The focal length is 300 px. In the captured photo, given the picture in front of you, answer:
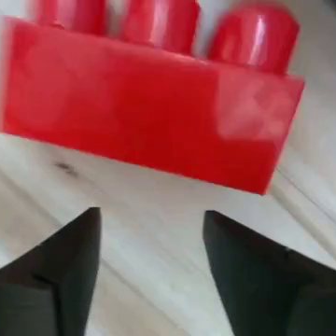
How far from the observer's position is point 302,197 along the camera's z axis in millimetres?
137

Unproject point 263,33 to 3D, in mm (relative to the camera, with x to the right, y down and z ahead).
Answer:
(27, -38, 91)

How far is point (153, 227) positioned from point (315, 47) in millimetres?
97

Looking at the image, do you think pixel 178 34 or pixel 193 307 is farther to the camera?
pixel 193 307

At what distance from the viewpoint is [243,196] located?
0.448 ft

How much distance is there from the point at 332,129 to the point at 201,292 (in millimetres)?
91

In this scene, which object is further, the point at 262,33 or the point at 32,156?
the point at 32,156

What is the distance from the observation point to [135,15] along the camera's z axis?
0.09m

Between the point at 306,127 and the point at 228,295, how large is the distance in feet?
0.25

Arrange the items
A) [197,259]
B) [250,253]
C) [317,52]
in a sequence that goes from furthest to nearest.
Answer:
[197,259], [317,52], [250,253]

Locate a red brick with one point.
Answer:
[147, 89]

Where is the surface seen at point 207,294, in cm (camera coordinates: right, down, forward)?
(1.8, 6.1, 14.8)

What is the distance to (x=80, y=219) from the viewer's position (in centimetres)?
9.1

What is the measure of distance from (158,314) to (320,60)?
133 mm

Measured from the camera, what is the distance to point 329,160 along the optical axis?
0.436 feet

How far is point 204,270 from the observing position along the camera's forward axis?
14.5 cm

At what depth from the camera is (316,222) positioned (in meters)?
0.14

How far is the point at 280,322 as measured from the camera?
0.216 ft
